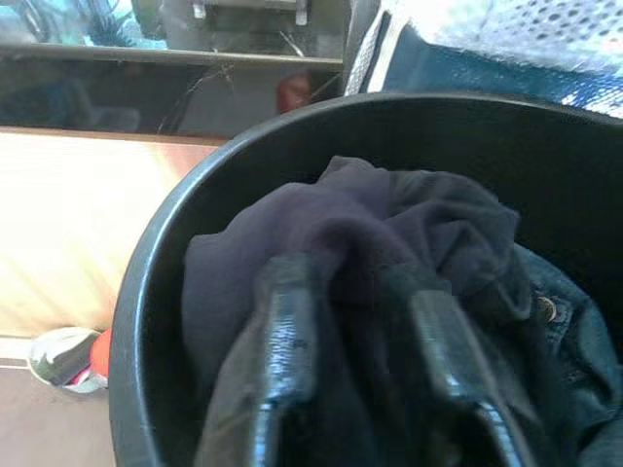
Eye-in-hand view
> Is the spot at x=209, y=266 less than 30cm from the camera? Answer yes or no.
yes
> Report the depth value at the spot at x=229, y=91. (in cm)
37.7cm
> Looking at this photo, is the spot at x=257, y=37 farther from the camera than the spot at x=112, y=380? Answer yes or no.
yes
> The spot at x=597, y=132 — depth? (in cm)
23.0cm
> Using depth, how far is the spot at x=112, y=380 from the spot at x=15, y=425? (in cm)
88.8cm
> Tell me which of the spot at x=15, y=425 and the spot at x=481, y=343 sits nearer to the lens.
the spot at x=481, y=343
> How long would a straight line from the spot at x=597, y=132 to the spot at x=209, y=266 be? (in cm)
23.8cm
